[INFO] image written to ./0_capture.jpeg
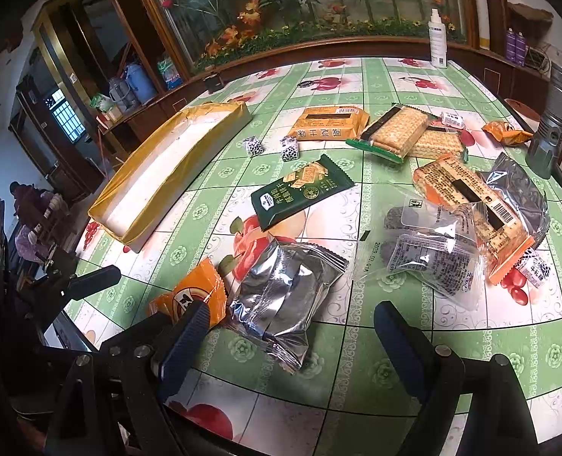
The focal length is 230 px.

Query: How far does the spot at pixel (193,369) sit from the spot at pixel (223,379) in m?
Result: about 0.028 m
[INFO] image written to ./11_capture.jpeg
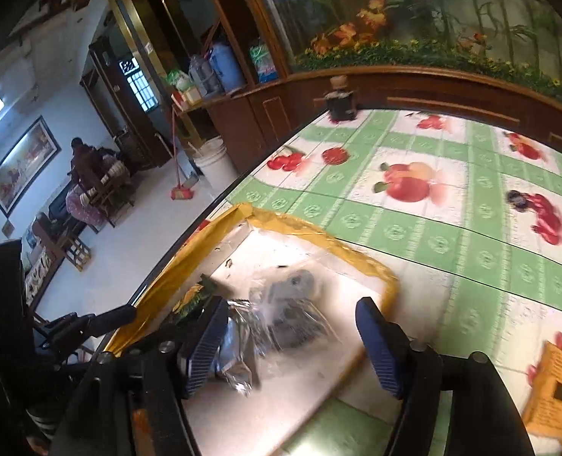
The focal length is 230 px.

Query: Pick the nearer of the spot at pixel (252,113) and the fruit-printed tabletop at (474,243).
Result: the fruit-printed tabletop at (474,243)
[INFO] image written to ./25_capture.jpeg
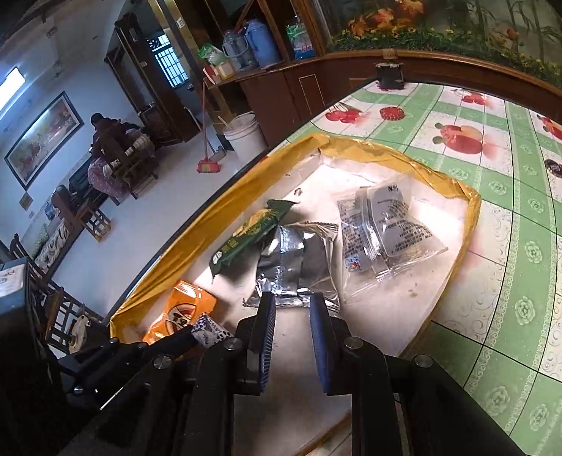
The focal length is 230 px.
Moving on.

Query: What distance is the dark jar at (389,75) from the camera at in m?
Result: about 0.373 m
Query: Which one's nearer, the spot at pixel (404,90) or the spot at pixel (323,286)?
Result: the spot at pixel (323,286)
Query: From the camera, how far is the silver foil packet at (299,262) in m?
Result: about 0.165 m
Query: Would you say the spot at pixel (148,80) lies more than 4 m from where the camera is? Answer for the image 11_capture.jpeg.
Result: no
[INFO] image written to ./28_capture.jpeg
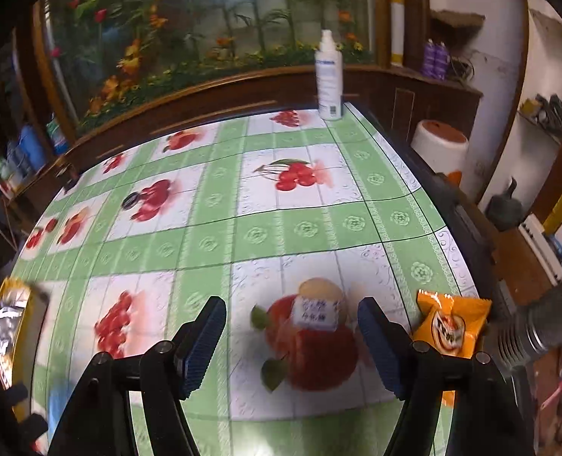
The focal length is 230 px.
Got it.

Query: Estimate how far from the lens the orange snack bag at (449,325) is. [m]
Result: about 0.131 m
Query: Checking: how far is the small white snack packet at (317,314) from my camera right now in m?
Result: about 0.156 m
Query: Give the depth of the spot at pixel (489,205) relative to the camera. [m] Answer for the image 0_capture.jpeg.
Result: about 0.135 m
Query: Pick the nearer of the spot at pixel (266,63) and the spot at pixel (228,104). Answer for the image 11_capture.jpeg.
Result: the spot at pixel (266,63)
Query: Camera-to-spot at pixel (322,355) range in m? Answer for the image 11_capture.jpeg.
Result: about 0.161 m
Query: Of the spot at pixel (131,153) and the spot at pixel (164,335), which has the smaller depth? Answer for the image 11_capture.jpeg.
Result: the spot at pixel (164,335)
